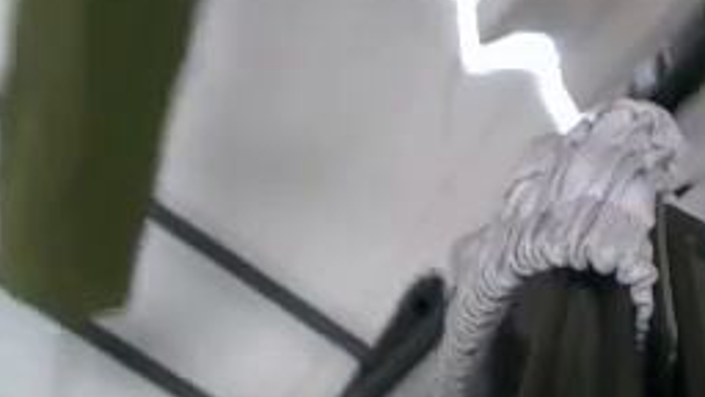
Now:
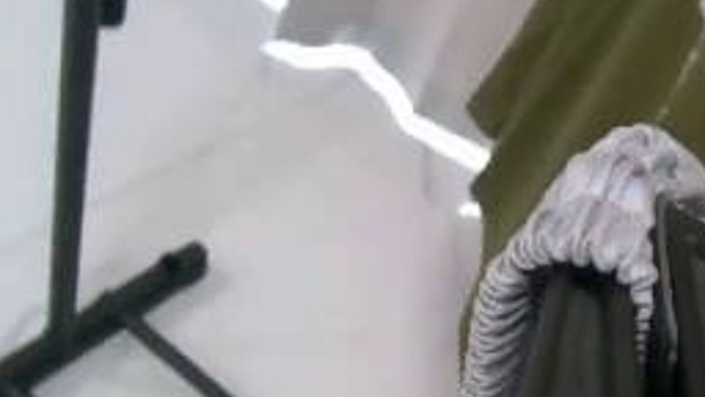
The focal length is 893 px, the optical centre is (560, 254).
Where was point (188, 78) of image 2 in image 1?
out of view
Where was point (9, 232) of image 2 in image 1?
out of view
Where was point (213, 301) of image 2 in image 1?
out of view
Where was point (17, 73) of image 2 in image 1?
out of view
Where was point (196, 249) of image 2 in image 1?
out of view
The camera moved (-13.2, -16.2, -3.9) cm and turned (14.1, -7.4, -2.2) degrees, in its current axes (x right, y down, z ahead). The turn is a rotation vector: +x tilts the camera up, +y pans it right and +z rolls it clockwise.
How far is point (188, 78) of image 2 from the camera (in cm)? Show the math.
Same point in image 1: out of view, so can't triangulate
Estimated depth ≈ 129.3 cm
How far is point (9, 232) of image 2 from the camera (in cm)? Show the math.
Same point in image 1: out of view, so can't triangulate
Estimated depth ≈ 102.2 cm
